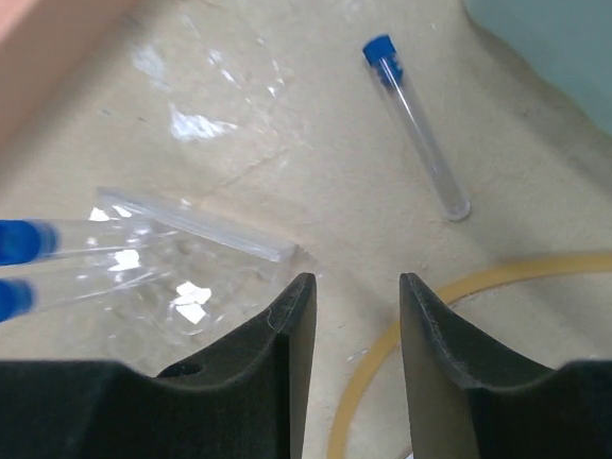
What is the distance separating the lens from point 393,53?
194 mm

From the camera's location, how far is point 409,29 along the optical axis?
200 millimetres

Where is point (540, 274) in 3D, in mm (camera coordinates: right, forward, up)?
(106, 197, -20)

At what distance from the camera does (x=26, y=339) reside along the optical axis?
230 millimetres

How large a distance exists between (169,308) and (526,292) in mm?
163

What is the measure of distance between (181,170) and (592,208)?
0.186 meters

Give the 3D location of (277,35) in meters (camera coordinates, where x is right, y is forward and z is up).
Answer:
(-0.012, 0.208, 0.086)

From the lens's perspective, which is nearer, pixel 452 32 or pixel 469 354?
pixel 469 354

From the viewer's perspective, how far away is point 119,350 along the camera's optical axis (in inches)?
8.79

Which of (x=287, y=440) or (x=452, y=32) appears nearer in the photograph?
(x=287, y=440)

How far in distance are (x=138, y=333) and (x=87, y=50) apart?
128mm

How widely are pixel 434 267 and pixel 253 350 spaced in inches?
5.32

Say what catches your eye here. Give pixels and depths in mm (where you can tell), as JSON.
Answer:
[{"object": "loose blue-capped tube", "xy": [414, 121], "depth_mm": 201}, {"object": "clear pack", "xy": [64, 271]}]

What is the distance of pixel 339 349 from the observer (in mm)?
211

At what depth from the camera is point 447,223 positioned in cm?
20.2

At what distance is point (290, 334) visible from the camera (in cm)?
9.6

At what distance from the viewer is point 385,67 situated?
195 mm
